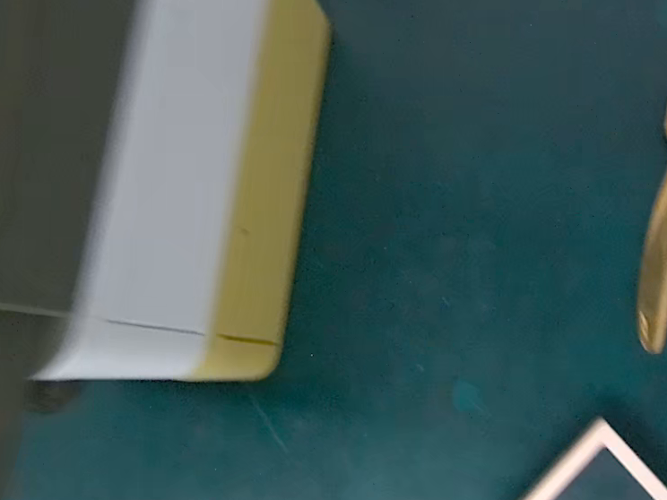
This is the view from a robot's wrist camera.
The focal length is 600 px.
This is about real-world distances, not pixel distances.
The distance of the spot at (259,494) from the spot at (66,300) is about 183 millimeters.
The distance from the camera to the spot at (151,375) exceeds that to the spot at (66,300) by 47 millimeters.
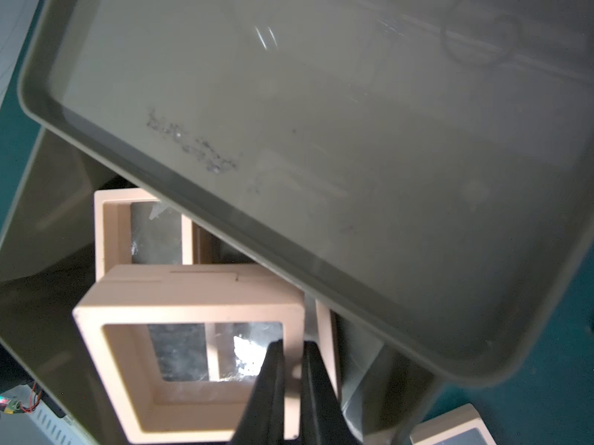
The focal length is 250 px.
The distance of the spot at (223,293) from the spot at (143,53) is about 94 millimeters.
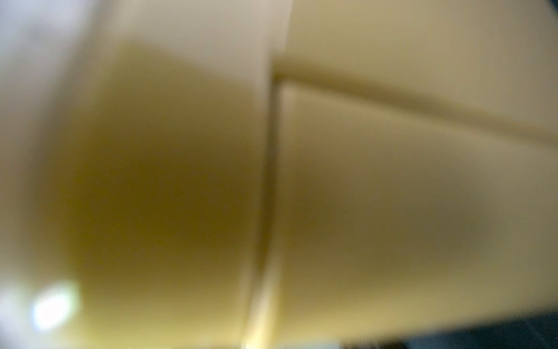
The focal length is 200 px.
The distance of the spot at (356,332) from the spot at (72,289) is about 77 millimeters.
